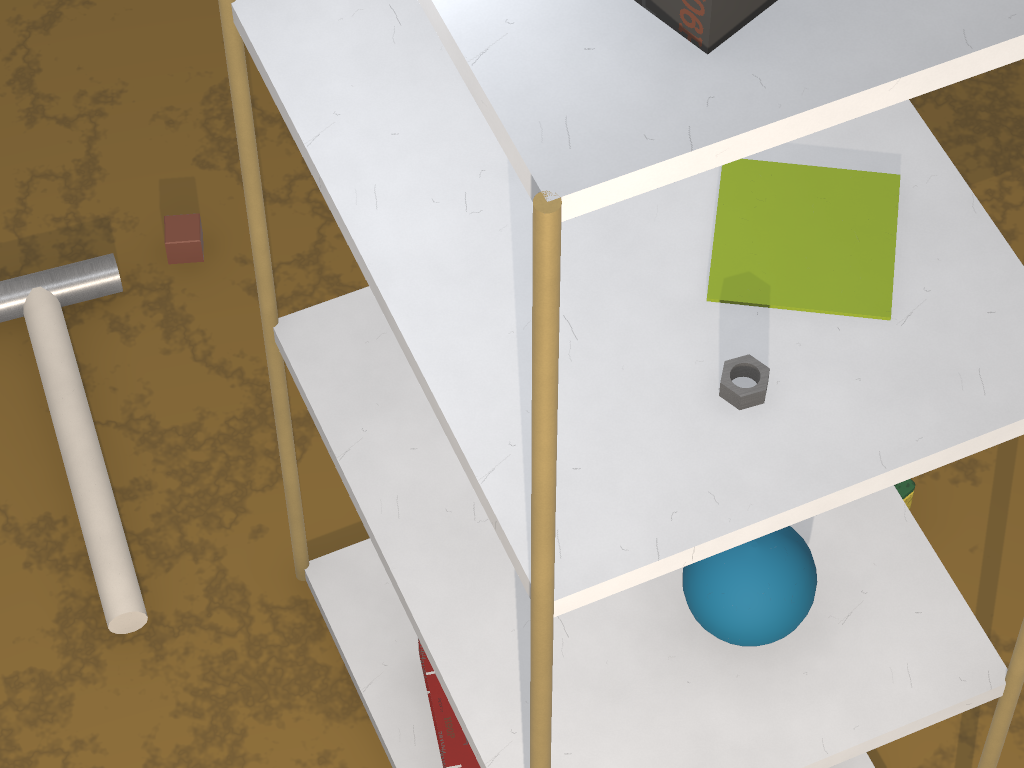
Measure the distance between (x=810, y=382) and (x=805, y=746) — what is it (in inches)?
10.33

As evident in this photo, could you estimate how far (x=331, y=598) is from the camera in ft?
5.504

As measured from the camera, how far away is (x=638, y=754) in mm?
1329

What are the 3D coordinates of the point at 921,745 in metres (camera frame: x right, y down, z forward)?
(0.247, 0.218, 1.634)

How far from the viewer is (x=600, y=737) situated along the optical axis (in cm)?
133.5

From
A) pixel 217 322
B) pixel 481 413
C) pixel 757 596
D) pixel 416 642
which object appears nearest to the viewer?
pixel 481 413

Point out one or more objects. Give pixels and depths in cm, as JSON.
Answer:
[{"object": "cube", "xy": [183, 238], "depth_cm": 182.3}, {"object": "tile", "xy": [805, 239], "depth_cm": 118.1}]

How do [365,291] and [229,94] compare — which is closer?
[365,291]

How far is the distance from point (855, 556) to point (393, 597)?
0.381 meters

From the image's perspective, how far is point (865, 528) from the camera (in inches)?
55.22

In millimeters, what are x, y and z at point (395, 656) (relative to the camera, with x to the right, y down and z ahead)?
(-71, 166, 1654)

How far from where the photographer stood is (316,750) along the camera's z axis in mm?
1633

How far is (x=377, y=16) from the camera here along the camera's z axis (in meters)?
1.258

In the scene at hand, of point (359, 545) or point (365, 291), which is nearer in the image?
point (365, 291)

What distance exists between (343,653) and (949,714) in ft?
1.451

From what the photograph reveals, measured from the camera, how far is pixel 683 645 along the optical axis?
1.364 meters

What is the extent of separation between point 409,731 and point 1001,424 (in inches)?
23.43

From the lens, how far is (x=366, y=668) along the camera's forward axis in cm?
165.0
